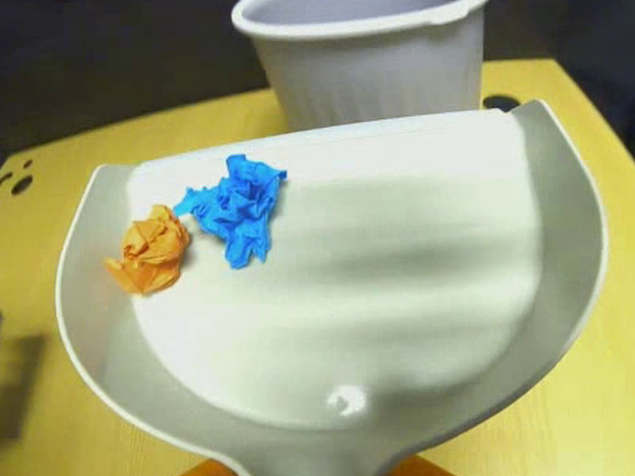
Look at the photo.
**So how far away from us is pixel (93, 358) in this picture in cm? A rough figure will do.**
13 centimetres

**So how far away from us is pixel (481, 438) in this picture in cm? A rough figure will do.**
27 centimetres

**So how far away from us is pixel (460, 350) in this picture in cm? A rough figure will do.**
14 centimetres

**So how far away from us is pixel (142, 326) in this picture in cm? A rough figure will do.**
17 centimetres

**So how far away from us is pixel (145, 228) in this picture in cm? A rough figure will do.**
19 centimetres

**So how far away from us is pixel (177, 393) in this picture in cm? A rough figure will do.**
15 centimetres

